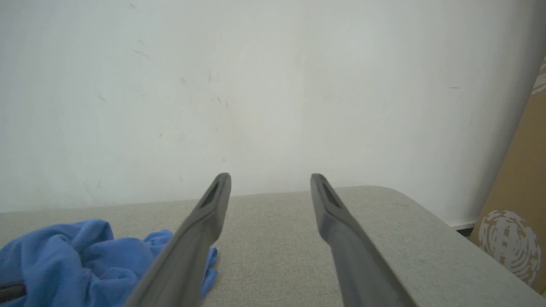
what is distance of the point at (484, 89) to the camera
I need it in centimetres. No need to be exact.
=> 58 cm
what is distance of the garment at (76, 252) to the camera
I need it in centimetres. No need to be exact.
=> 17 cm
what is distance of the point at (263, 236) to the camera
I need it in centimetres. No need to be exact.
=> 34 cm
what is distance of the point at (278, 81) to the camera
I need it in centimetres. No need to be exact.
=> 52 cm
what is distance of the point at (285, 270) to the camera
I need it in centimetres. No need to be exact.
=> 27 cm
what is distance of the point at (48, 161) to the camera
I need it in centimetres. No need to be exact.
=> 53 cm
